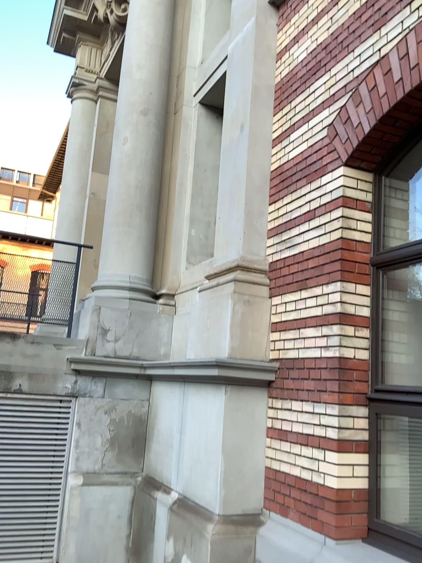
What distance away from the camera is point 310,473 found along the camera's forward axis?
3.54 metres

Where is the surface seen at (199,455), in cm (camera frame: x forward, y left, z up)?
(427, 9, -134)

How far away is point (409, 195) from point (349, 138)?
0.67 meters

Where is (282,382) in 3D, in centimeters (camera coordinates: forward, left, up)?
(395, -51, -72)

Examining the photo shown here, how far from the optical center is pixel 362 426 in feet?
10.8

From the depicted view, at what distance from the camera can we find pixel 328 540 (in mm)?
3330

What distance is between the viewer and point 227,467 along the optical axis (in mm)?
3991

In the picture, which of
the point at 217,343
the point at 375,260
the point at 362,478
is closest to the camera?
the point at 362,478

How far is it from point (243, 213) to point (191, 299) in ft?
2.85

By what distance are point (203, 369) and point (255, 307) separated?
2.05 ft

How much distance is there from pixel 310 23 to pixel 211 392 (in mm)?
2960

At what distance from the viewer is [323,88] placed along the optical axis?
4.00 meters

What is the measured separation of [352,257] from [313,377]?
828 mm

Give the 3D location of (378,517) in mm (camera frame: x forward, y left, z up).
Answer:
(3454, -1040, -1468)

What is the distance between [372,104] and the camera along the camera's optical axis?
11.2 ft

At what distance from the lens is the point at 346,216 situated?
145 inches

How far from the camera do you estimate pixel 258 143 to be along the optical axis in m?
4.53

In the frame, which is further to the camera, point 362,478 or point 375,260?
point 375,260

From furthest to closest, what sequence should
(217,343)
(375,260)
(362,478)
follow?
(217,343) > (375,260) > (362,478)

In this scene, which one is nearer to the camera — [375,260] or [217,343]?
[375,260]

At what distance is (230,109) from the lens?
4.98 meters

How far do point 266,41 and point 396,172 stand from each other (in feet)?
5.71
